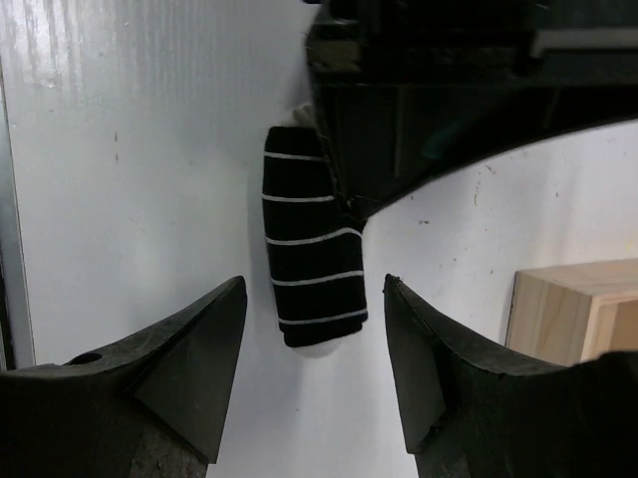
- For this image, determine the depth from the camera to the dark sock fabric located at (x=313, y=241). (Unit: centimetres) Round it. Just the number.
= 15
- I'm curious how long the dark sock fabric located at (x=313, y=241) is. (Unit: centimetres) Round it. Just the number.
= 8
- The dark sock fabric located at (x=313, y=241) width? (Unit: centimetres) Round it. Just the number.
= 4
